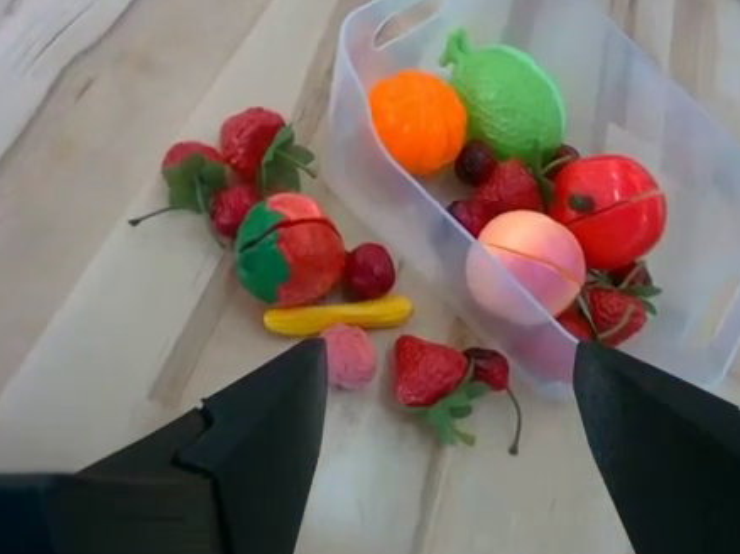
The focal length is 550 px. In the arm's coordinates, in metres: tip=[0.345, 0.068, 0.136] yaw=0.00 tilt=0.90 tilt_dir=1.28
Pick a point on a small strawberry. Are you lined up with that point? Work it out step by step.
Small strawberry: pixel (235, 200)
Going straight down, the gripper lands at: (321, 464)
Error right in the picture ≈ -0.049 m
Error up in the picture ≈ 0.101 m
Picture right, in the arm's axes = (cos(yaw), sin(yaw)) = (cos(0.00), sin(0.00)) = (1.000, 0.000)
Picture up, in the arm's axes = (-sin(yaw), cos(yaw)) = (0.000, 1.000)
Move = error right × picture right + error up × picture up = -0.049 × (1.000, 0.000) + 0.101 × (0.000, 1.000) = (-0.049, 0.101) m
Target = tip + move = (0.345, 0.068) + (-0.049, 0.101) = (0.296, 0.169) m
Length of the move = √((-0.049)² + 0.101²) = 0.112 m
Lined up (within 0.02 m)? 0.112 ≥ 0.02, so no
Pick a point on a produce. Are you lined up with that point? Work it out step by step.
Produce: pixel (419, 112)
Going straight down, the gripper lands at: (321, 464)
Error right in the picture ≈ 0.027 m
Error up in the picture ≈ 0.152 m
Picture right, in the arm's axes = (cos(yaw), sin(yaw)) = (cos(0.00), sin(0.00)) = (1.000, 0.000)
Picture up, in the arm's axes = (-sin(yaw), cos(yaw)) = (0.000, 1.000)
Move = error right × picture right + error up × picture up = 0.027 × (1.000, 0.000) + 0.152 × (0.000, 1.000) = (0.027, 0.152) m
Target = tip + move = (0.345, 0.068) + (0.027, 0.152) = (0.372, 0.220) m
Length of the move = √(0.027² + 0.152²) = 0.154 m
Lined up (within 0.02 m)? 0.154 ≥ 0.02, so no
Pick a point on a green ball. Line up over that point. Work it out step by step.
Green ball: pixel (509, 93)
Going straight down, the gripper lands at: (321, 464)
Error right in the picture ≈ 0.073 m
Error up in the picture ≈ 0.174 m
Picture right, in the arm's axes = (cos(yaw), sin(yaw)) = (cos(0.00), sin(0.00)) = (1.000, 0.000)
Picture up, in the arm's axes = (-sin(yaw), cos(yaw)) = (0.000, 1.000)
Move = error right × picture right + error up × picture up = 0.073 × (1.000, 0.000) + 0.174 × (0.000, 1.000) = (0.073, 0.174) m
Target = tip + move = (0.345, 0.068) + (0.073, 0.174) = (0.418, 0.242) m
Length of the move = √(0.073² + 0.174²) = 0.189 m
Already lined up (within 0.02 m)? 0.189 ≥ 0.02, so no
